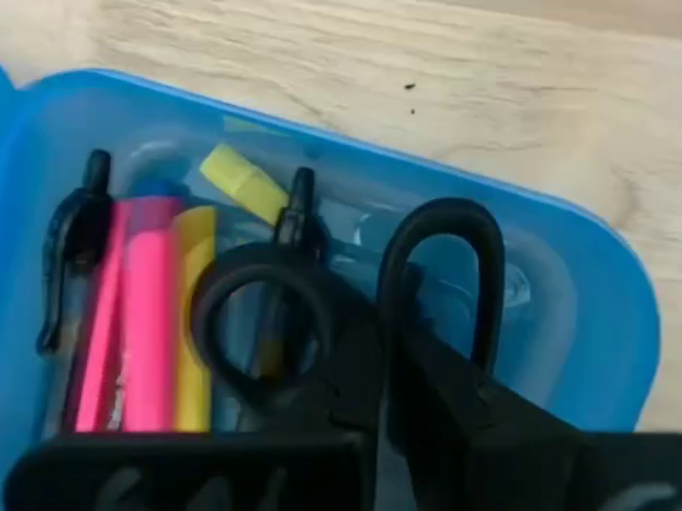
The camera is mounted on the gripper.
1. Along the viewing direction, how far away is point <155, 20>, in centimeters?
12.5 cm
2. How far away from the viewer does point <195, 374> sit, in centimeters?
11.2 cm
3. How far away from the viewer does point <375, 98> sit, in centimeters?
11.8 cm
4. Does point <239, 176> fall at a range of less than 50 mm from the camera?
no
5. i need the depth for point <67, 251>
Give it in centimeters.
11.2 cm
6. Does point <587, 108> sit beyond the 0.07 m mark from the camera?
yes
